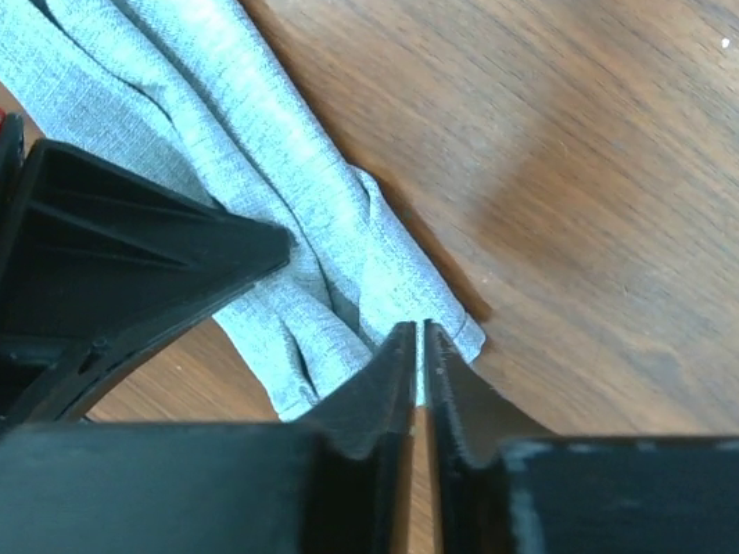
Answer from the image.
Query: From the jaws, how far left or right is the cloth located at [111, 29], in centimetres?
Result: left by 10.3 cm
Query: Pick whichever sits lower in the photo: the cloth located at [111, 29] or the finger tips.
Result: the finger tips
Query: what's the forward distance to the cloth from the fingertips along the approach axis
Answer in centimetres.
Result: 9.5 cm
